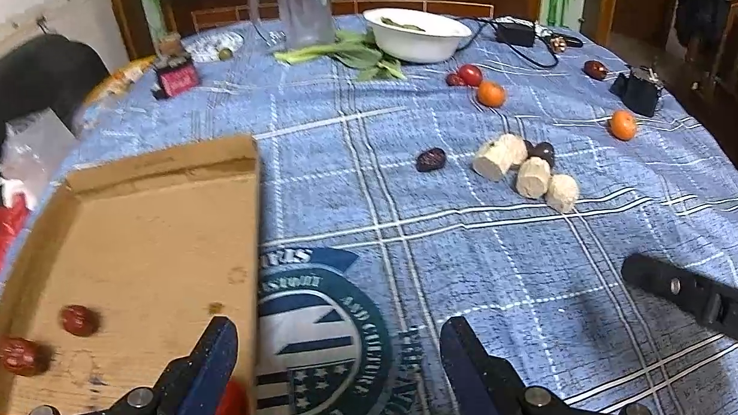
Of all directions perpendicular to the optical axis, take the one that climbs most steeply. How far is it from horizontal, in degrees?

46

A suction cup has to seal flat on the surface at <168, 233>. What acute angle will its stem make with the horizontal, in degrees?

89

